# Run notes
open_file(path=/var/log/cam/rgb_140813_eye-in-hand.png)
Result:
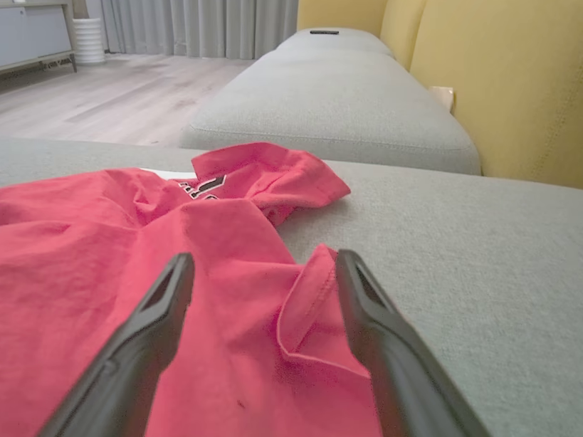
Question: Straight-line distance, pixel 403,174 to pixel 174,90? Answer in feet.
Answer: Roughly 7.6 ft in a straight line.

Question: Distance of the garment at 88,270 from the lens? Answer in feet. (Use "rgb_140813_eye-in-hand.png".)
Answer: Roughly 0.5 ft from the viewpoint.

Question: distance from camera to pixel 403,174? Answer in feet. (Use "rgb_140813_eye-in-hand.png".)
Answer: About 1.3 ft from the camera.

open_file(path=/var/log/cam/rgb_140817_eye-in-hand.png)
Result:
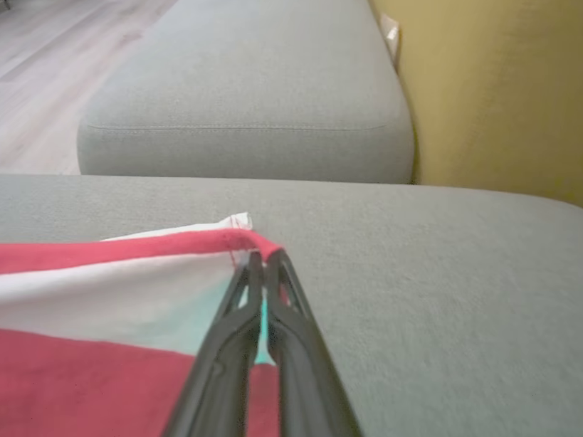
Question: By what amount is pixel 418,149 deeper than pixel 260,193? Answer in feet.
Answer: Estimated 0.7 ft.

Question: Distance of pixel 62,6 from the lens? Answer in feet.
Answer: About 7.7 ft from the camera.

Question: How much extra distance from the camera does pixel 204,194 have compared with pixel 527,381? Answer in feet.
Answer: About 0.4 ft.

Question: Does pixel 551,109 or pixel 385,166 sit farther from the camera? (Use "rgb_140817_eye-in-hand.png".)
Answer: Pixel 385,166.

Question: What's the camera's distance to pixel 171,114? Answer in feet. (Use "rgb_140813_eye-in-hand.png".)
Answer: It's roughly 6.1 ft from the lens.

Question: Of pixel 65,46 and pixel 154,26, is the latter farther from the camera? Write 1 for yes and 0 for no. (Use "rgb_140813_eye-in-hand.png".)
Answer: 1

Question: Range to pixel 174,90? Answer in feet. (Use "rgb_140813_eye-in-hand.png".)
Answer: Pixel 174,90 sits about 7.7 ft away.

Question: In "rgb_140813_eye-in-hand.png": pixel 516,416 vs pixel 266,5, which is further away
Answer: The more distant is pixel 266,5.

